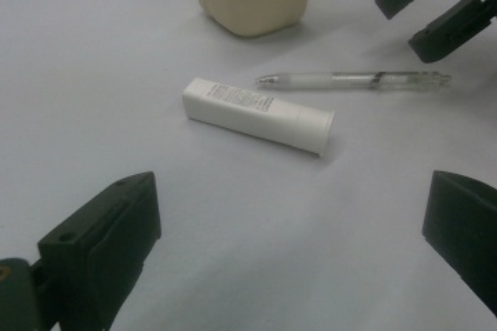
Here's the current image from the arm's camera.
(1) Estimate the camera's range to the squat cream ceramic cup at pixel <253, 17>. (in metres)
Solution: 0.238 metres.
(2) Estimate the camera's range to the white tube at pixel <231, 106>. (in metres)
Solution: 0.171 metres.
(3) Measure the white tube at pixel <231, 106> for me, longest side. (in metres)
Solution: 0.088 metres.
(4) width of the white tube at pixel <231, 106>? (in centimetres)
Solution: 2.3 centimetres.
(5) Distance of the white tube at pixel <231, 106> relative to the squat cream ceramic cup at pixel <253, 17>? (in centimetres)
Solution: 10.8 centimetres.
